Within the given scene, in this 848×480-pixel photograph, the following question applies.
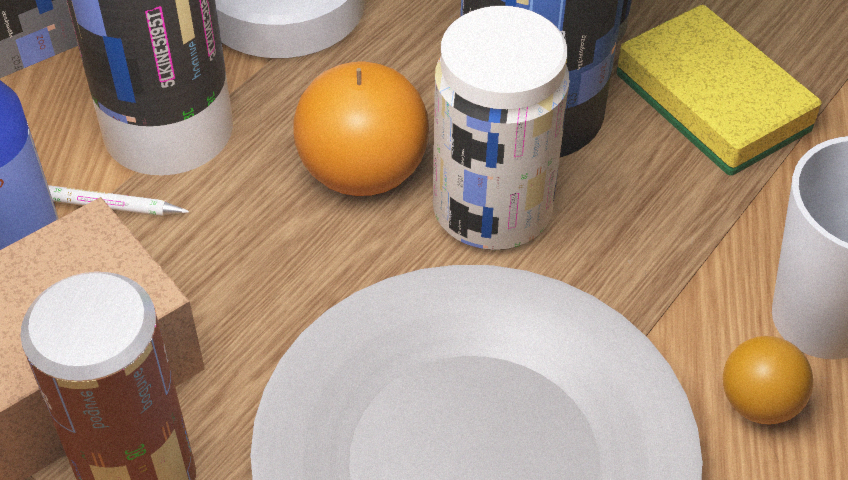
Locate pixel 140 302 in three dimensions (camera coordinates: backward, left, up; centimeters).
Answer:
(-52.2, 11.3, -2.5)

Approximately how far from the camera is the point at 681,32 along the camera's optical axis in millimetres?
785

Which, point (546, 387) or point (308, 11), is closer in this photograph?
point (546, 387)

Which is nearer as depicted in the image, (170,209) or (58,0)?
(170,209)

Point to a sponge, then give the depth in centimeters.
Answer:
(717,89), 75.5 centimeters

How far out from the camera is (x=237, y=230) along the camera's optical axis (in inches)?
28.30

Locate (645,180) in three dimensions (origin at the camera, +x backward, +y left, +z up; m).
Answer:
(-0.744, -0.126, 0.034)

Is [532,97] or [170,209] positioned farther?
[170,209]

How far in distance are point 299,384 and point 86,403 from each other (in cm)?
14.1

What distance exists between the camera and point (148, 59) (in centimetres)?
67.5

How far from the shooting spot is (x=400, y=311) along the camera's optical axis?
66.6cm

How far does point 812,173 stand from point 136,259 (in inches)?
13.02

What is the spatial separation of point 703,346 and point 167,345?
272 mm

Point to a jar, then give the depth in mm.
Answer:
[498, 126], 630 mm

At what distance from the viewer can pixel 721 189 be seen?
2.429 ft

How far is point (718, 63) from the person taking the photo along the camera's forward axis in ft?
2.522

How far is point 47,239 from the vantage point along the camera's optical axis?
637 millimetres

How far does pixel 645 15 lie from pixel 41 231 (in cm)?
40.5

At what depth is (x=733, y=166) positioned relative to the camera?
740mm
